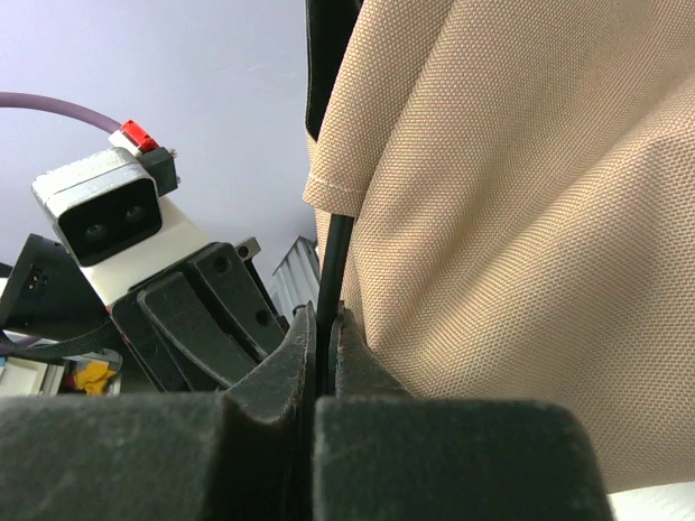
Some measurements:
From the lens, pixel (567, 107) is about 110 mm away.
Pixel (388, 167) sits 107 mm from the camera.
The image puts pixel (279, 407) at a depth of 71 mm.
